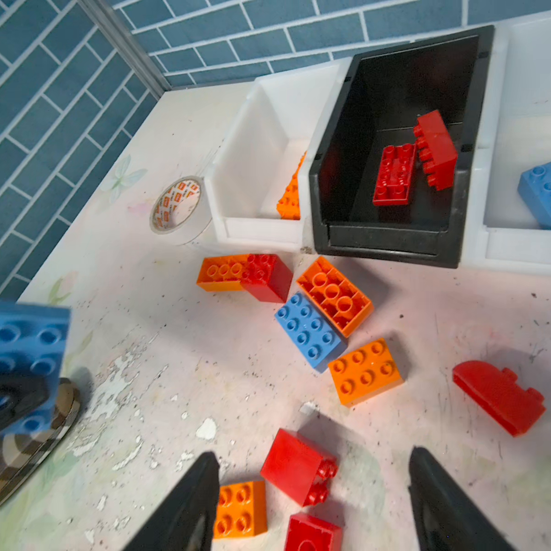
> Which vertical rule-of-thirds line is the red lego @ (510, 404) farther from: right or left? Answer in JSON.
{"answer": "left"}
> To slide the red lego @ (510, 404) away from the tape roll, which way do I push it, left or right, from the camera's view? Answer in JSON.
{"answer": "right"}
> Which of the red lego @ (510, 404) or the tape roll survives longer if the picture is cropped downward from its top? Answer in JSON.
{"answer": "the red lego"}
> Of the two upright gridlines in a rule-of-thirds overlay, which one, right or left, is more distant from the tape roll? Answer in JSON.
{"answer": "right"}
> Which half of the picture (right or left) would you mask so that the black container @ (406, 81) disappears? Answer in JSON.
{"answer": "right"}
> If the camera faces along -z, as in OpenGL, which would have the smaller z coordinate, the tape roll or the red lego @ (510, 404)? Answer in JSON.
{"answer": "the tape roll"}
